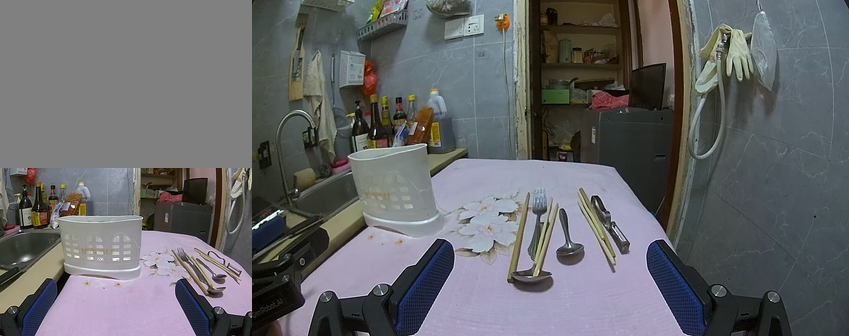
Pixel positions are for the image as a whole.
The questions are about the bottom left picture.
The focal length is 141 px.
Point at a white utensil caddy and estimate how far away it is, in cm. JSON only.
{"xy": [101, 245], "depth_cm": 28.1}
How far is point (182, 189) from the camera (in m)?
1.88
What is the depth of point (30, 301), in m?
0.07
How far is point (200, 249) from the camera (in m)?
0.44
